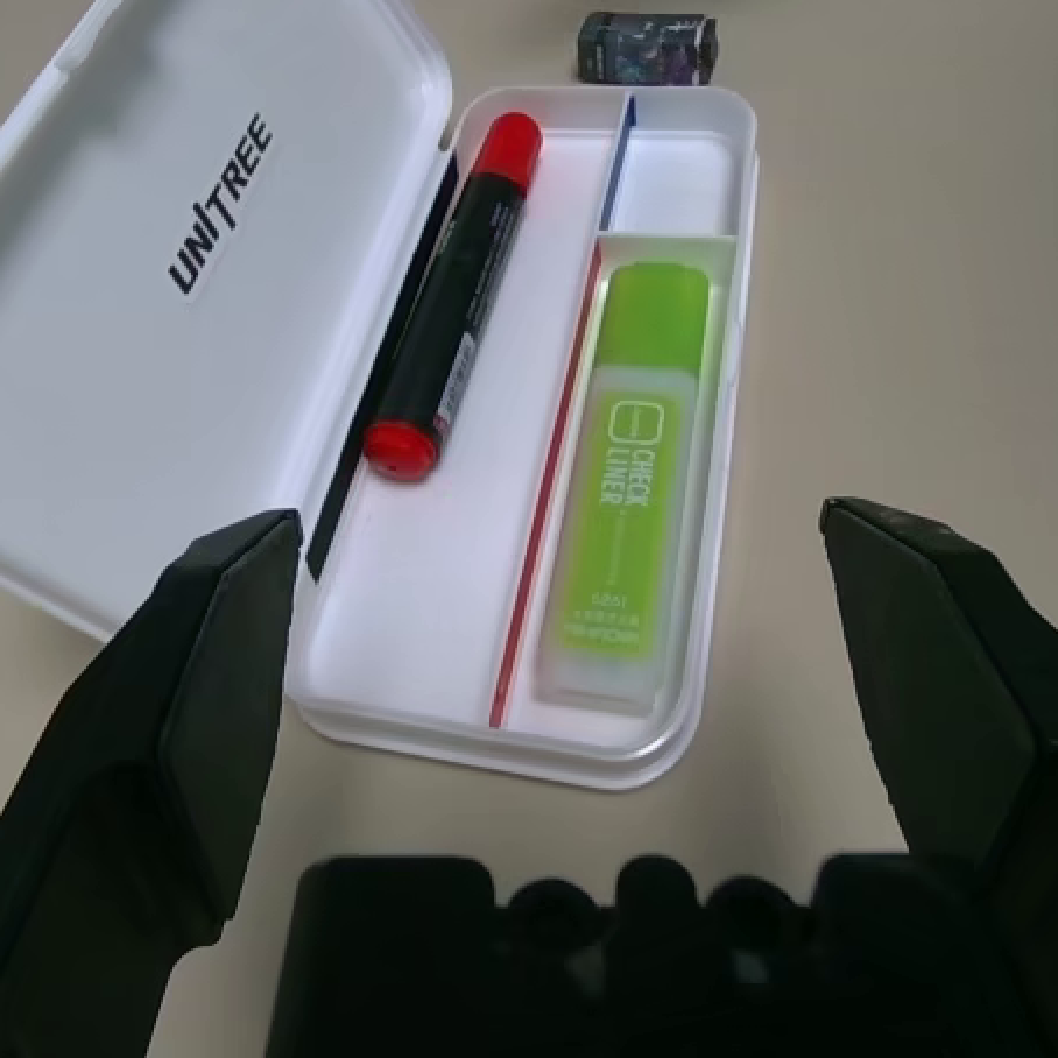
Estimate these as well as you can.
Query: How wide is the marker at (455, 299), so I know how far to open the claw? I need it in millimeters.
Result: 18 mm wide.
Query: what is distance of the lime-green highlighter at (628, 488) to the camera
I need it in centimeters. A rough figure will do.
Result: Depth: 20 cm.
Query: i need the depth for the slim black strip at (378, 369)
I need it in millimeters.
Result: The slim black strip at (378, 369) sits about 227 mm away.
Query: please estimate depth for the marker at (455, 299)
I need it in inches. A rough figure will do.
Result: I'd estimate 9 in.
